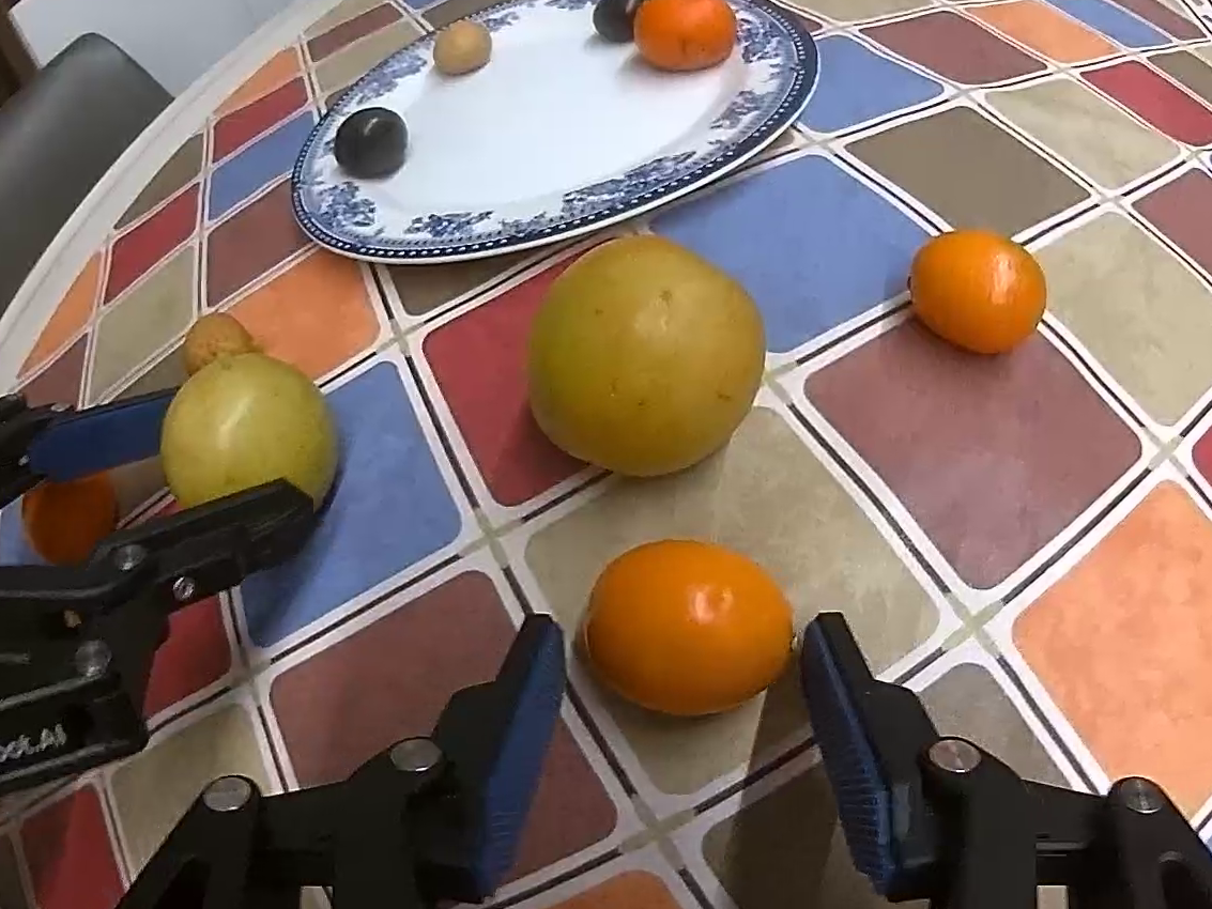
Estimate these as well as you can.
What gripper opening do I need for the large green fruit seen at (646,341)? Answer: 4.6 cm
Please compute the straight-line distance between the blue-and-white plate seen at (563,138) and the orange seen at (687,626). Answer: 18.9 cm
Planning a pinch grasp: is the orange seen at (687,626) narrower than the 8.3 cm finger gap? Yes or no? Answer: yes
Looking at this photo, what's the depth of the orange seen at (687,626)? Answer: 10.7 cm
